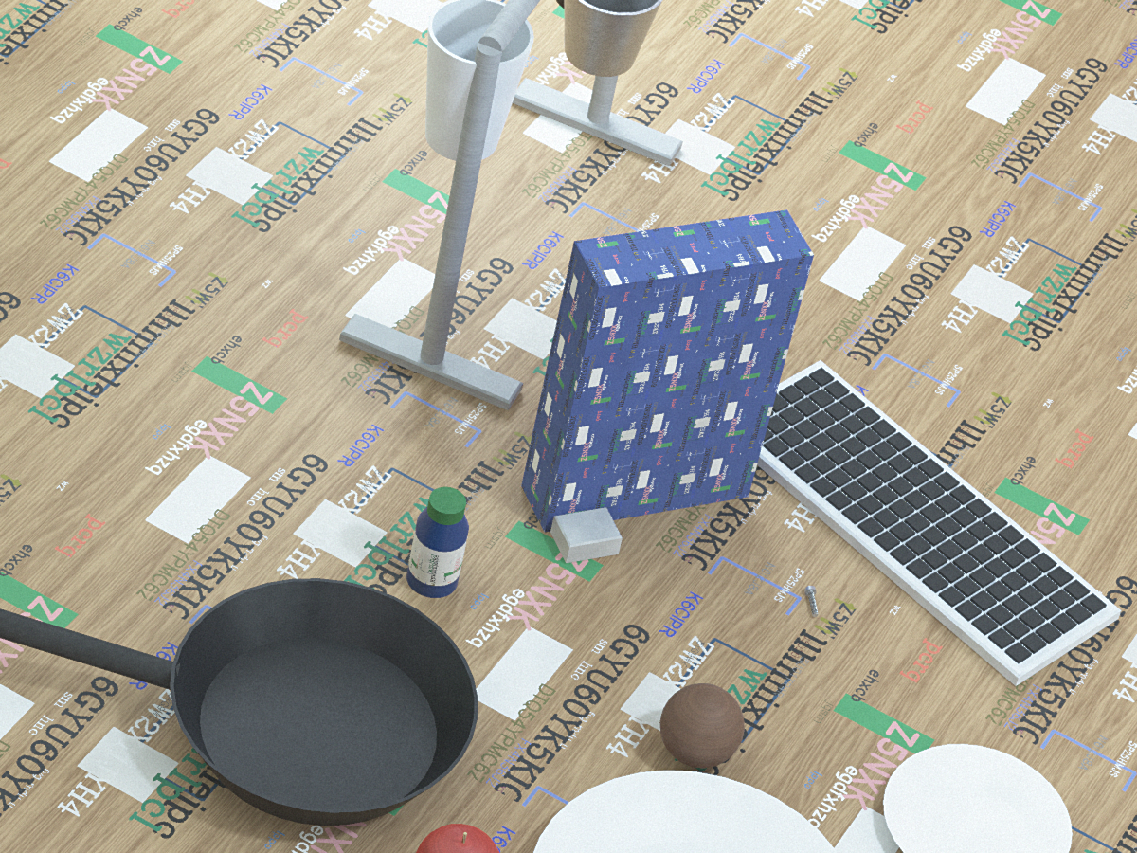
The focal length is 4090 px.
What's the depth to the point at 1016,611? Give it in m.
3.39
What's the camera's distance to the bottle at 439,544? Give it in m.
3.28
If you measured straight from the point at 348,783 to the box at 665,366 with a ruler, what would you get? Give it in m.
0.43
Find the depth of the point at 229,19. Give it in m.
3.80
